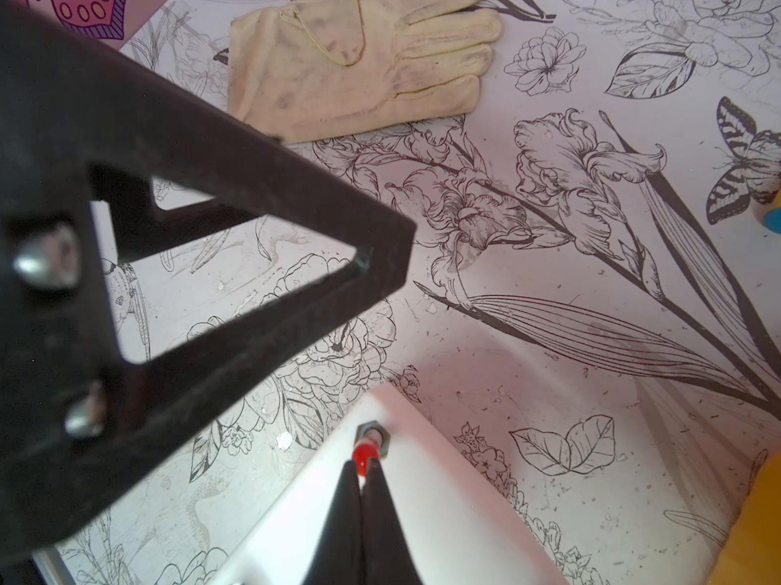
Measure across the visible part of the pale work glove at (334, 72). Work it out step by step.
Physical size ≈ 22.9 cm
Opposite edges: (228, 72), (485, 72)
Size in pixels = 485 − 228 = 257 px
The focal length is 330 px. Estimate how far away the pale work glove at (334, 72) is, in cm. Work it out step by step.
Distance from the camera = focal length × physical size ÷ size in pixels = 330 × 22.9 ÷ 257 = 29.4 cm
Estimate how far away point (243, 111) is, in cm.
30.5
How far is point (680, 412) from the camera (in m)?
0.217
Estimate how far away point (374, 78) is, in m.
0.293
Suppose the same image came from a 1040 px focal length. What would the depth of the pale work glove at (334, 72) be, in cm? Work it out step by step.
Distance from the camera = focal length × physical size ÷ size in pixels = 1040 × 22.9 ÷ 257 = 92.7 cm
